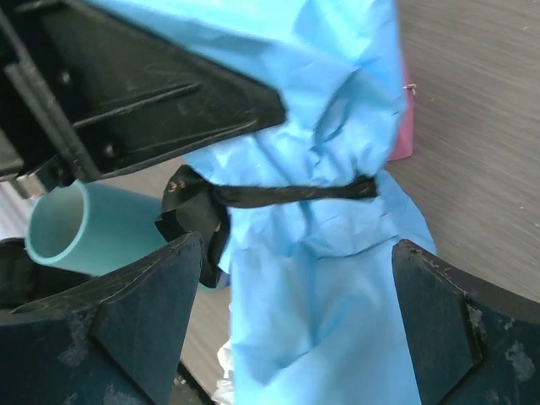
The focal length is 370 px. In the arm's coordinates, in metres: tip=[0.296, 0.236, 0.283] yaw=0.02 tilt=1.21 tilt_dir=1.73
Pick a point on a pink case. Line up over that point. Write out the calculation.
Pink case: at (403, 147)
Going straight down, the gripper lands at: (383, 291)
Gap right in the image ≈ 0.034 m
Gap up in the image ≈ 0.152 m
Image right, in the arm's axes = (cos(yaw), sin(yaw)) = (cos(0.02), sin(0.02)) = (1.000, 0.020)
Image up, in the arm's axes = (-sin(yaw), cos(yaw)) = (-0.020, 1.000)
Move = gap right × image right + gap up × image up = 0.034 × (1.000, 0.020) + 0.152 × (-0.020, 1.000) = (0.031, 0.153) m
New position = tip + move = (0.296, 0.236) + (0.031, 0.153) = (0.327, 0.389) m
Distance to move = √(0.031² + 0.153²) = 0.156 m
Lined up already (within 0.02 m)? 0.156 ≥ 0.02, so no
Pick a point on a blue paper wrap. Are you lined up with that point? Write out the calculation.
Blue paper wrap: at (274, 38)
Going straight down, the gripper lands at: (383, 291)
Gap right in the image ≈ 0.011 m (measured in the arm's xy plane; from this camera angle, the point appears left of the landing spot)
Gap up in the image ≈ 0.059 m
Image right, in the arm's axes = (cos(yaw), sin(yaw)) = (cos(0.02), sin(0.02)) = (1.000, 0.020)
Image up, in the arm's axes = (-sin(yaw), cos(yaw)) = (-0.020, 1.000)
Move = gap right × image right + gap up × image up = 0.011 × (1.000, 0.020) + 0.059 × (-0.020, 1.000) = (0.010, 0.059) m
New position = tip + move = (0.296, 0.236) + (0.010, 0.059) = (0.306, 0.295) m
Distance to move = √(0.010² + 0.059²) = 0.060 m
Lined up (within 0.02 m)? 0.060 ≥ 0.02, so no
